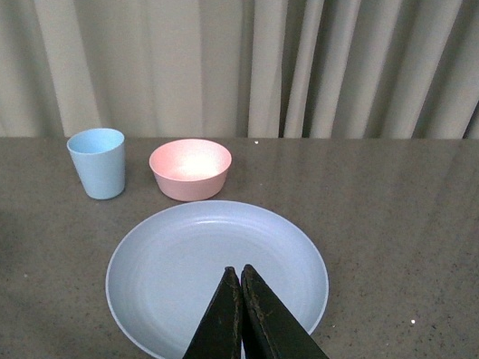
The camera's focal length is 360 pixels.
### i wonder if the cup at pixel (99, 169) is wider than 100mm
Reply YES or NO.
NO

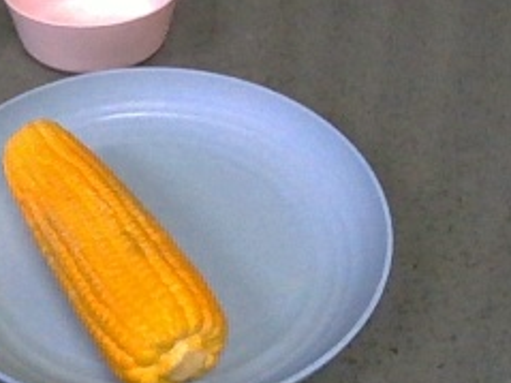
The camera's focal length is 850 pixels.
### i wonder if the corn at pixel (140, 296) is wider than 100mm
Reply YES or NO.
NO

